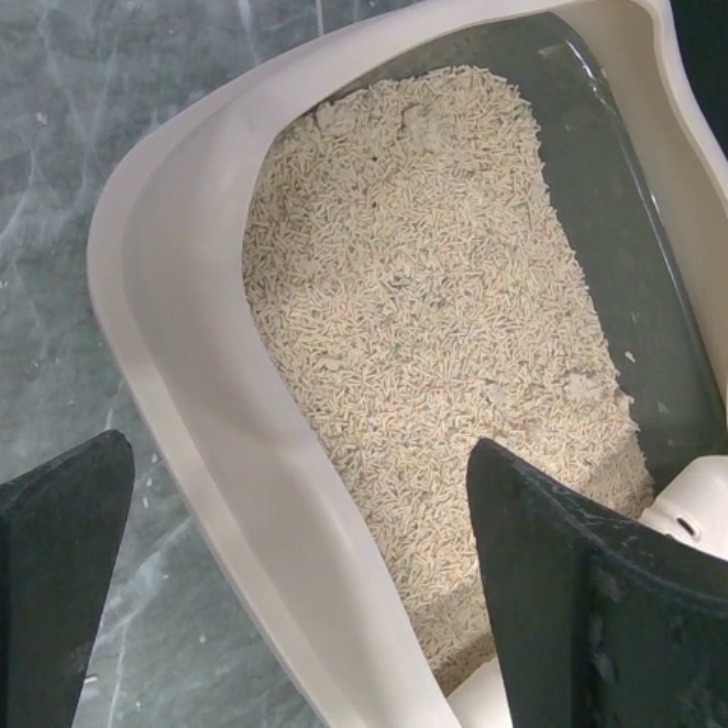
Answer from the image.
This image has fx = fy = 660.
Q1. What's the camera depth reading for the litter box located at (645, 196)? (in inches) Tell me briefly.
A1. Roughly 13.2 in from the viewpoint.

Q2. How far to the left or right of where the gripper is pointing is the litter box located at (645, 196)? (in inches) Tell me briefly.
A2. Looks like 6.7 in right.

